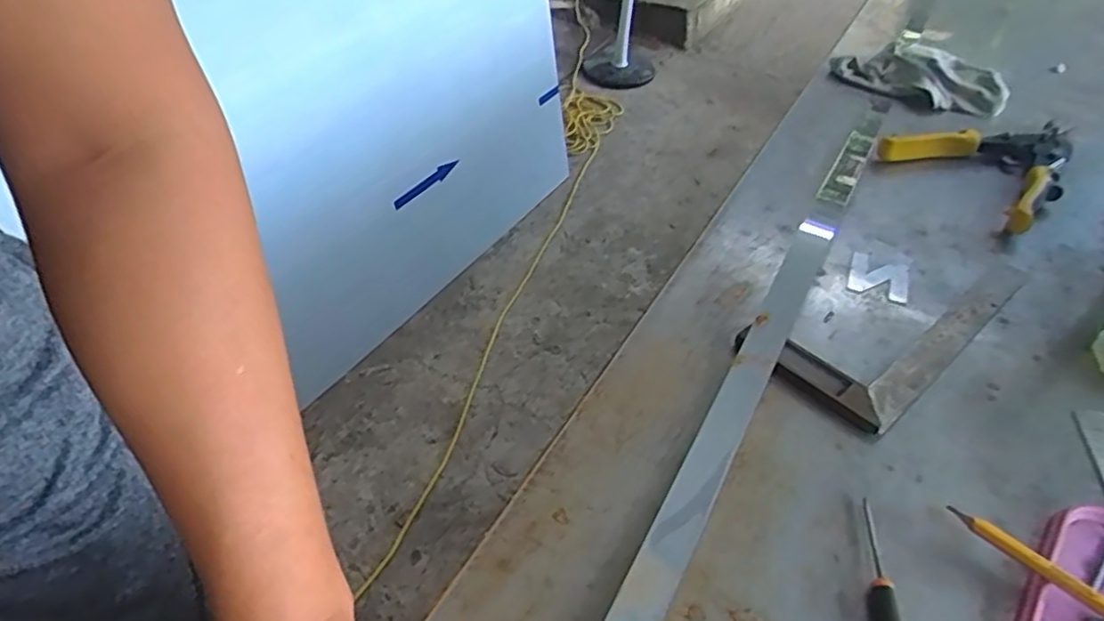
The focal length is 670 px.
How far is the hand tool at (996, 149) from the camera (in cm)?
66.3
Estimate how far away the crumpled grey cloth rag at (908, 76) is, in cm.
80.0
